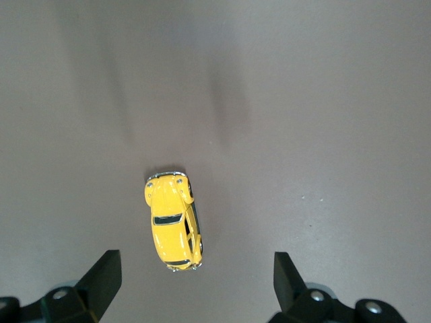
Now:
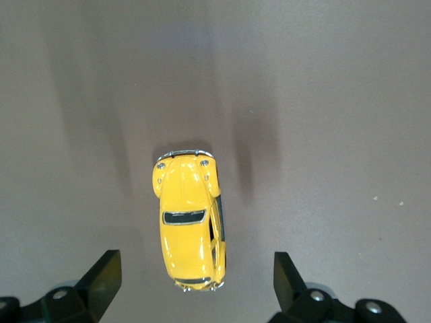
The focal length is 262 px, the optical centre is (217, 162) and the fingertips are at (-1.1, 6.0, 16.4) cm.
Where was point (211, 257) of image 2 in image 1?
[188, 246]
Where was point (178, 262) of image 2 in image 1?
[167, 251]
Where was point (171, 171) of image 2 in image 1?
[157, 187]
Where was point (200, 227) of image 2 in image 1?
[179, 226]
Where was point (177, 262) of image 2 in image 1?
[166, 251]
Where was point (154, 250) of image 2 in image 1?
[149, 241]
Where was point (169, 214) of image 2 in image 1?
[157, 218]
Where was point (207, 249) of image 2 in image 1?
[185, 240]
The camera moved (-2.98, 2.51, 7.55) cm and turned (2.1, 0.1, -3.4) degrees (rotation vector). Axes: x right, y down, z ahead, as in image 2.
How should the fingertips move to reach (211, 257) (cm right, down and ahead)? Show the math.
In image 1: (188, 246)
Lens distortion: small
Without the rotation = (188, 246) rotated by (-2.1, -0.1, 3.4) degrees = (182, 255)
Shift in x = 182 - 211 = -29 px
Pixels from centre = 182 - 217 = -35 px
Depth = (focal length × move right - pixels from centre × move ahead) / shift = (262 × (-2.98) - (-35) × 7.55) / (-29) = (-780.76 - (-264.25)) / (-29) = -516.51 / (-29) = 17.8 cm
Right of the camera = (x - centre x) × depth / focal length = (211 - 217) × 17.8 / 262 = -0.4 cm
Down from the camera = (y - centre y) × depth / focal length = (257 - 162) × 17.8 / 262 = 6.5 cm
Offset = (right, down, depth) - fingertips = (-0.4, 6.5, 17.8) - (-1.1, 6.0, 16.4) = (0.7, 0.5, 1.4) cm
Would the fingertips close on that exact spot? maybe
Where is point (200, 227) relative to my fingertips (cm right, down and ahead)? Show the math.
In image 1: (179, 226)
Lens distortion: small
Without the rotation = (179, 226) rotated by (-2.1, -0.1, 3.4) degrees = (174, 234)
Shift in x = 174 - 200 = -26 px
Pixels from centre = 174 - 217 = -43 px
Depth = (focal length × move right - pixels from centre × move ahead) / shift = (262 × (-2.98) - (-43) × 7.55) / (-26) = (-780.76 - (-324.65)) / (-26) = -456.11 / (-26) = 17.5 cm
Right of the camera = (x - centre x) × depth / focal length = (200 - 217) × 17.5 / 262 = -1.1 cm
Down from the camera = (y - centre y) × depth / focal length = (227 - 162) × 17.5 / 262 = 4.3 cm
Offset = (right, down, depth) - fingertips = (-1.1, 4.3, 17.5) - (-1.1, 6.0, 16.4) = (0.0, -1.7, 1.1) cm
Would the fingertips close on that exact spot? maybe
